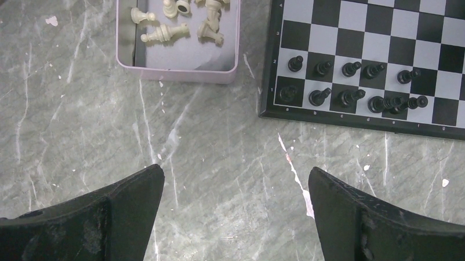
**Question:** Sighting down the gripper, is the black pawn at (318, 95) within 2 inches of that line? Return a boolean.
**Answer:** False

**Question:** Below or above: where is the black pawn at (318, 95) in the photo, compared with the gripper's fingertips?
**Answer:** Above.

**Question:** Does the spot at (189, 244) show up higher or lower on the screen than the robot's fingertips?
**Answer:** Lower.

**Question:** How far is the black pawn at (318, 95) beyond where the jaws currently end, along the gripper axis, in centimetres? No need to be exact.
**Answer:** Around 13 centimetres.

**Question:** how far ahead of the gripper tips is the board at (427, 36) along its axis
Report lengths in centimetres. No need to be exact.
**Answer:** Around 20 centimetres.

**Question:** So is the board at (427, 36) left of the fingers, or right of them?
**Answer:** Right.

